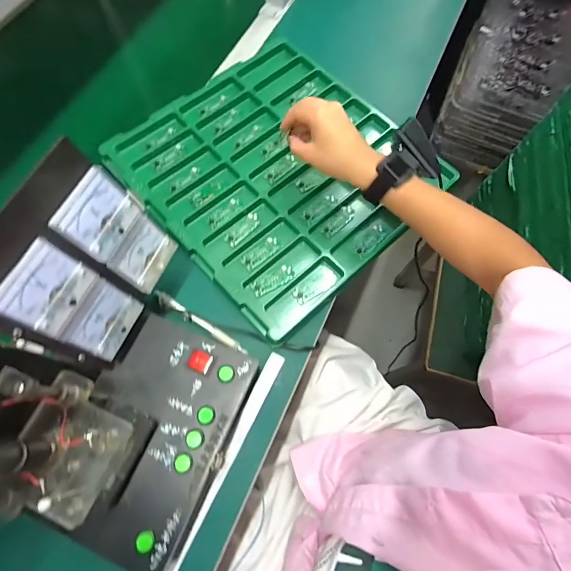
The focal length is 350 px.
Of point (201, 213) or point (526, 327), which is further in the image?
point (201, 213)

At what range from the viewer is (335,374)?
56.9cm

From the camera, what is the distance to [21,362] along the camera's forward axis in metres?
0.27

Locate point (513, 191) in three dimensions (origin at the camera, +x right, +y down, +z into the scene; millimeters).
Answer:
(437, -179, 670)

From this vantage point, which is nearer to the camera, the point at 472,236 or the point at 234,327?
the point at 472,236

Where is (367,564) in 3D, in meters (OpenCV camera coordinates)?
(0.064, 0.217, 0.273)

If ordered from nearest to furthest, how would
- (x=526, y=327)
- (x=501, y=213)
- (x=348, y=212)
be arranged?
(x=526, y=327) → (x=348, y=212) → (x=501, y=213)

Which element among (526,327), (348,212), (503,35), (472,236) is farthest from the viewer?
(503,35)

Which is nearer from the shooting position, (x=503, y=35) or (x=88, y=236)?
(x=88, y=236)

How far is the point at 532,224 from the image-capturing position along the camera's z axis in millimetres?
589

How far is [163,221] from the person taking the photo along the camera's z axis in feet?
1.59

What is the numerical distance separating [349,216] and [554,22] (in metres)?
0.86

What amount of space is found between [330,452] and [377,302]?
2.594 feet

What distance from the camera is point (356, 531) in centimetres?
29.4

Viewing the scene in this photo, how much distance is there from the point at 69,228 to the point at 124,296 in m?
0.09

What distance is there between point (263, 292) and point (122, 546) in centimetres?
29.2

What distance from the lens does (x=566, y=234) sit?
50.8cm

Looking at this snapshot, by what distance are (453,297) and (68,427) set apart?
2.766ft

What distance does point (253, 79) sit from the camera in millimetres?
582

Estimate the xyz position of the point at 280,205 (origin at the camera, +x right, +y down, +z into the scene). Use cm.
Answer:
(-0.8, -11.3, 49.5)

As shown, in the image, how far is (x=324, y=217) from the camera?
0.50m

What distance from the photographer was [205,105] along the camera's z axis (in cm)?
56.3

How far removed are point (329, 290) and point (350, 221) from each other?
112mm
